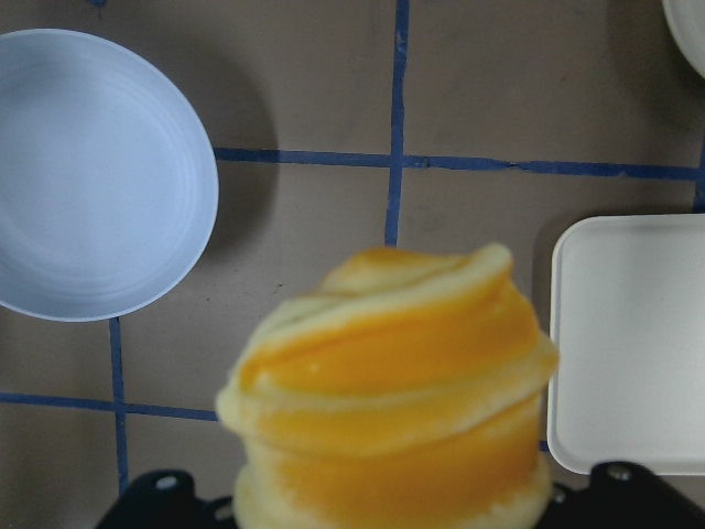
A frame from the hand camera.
the spot at pixel column 225, row 346 depth value (millimetres) ... 463
the spot at pixel column 148, row 191 depth from viewpoint (millimetres) ... 437
the spot at pixel column 313, row 265 range from camera (millimetres) ... 438
the spot at pixel column 269, row 310 range from camera (millimetres) ... 450
depth to the spot at pixel column 457, row 195 (millimetres) ... 413
depth to the spot at pixel column 98, row 324 (millimetres) ... 471
the spot at pixel column 616, row 408 distance to camera (millimetres) ... 431
